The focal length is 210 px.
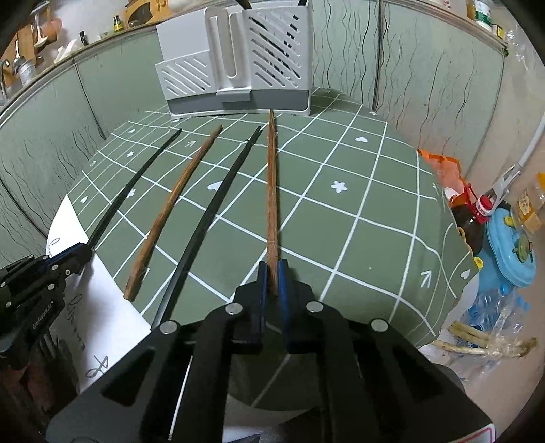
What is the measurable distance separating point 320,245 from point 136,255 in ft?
0.49

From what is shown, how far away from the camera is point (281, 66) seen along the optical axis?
221 millimetres

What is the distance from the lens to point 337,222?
153 mm

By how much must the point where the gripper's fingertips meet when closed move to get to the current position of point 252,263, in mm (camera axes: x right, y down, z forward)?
(-13, -6, 10)

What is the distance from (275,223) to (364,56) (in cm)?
64.8

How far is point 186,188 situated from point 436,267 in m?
0.23

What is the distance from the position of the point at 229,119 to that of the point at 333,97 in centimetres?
19.2

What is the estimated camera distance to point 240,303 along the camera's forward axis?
3.38 inches

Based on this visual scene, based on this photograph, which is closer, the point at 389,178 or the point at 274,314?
the point at 274,314

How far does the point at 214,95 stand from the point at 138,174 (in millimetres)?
164

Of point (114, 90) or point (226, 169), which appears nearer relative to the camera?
point (226, 169)

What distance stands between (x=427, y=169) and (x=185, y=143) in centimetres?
30.2

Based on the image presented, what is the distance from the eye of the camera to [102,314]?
11.4 centimetres

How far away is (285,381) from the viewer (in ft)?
0.29

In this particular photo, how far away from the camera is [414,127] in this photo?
0.53 m

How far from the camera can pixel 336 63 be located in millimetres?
514

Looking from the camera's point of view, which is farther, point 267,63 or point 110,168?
point 110,168

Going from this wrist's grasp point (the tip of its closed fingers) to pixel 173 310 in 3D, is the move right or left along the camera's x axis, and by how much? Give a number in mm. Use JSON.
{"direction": "left", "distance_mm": 66}

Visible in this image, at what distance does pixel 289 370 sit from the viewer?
0.09m

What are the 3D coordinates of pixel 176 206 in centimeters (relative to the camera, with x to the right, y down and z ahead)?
(-8.5, -1.1, 17.7)

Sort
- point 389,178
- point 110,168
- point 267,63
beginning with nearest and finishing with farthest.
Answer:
point 389,178 → point 267,63 → point 110,168

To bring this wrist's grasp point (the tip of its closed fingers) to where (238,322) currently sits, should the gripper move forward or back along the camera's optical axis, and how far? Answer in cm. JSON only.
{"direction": "back", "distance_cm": 5.5}

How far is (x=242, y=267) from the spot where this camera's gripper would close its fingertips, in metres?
0.02

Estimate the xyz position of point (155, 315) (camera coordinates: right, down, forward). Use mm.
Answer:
(-80, 67, 118)

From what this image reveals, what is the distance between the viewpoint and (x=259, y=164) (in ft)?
0.67

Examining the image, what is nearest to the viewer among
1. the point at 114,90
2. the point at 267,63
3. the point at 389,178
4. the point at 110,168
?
the point at 389,178

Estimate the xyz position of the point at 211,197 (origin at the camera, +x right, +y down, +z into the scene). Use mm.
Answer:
(-52, -18, 179)
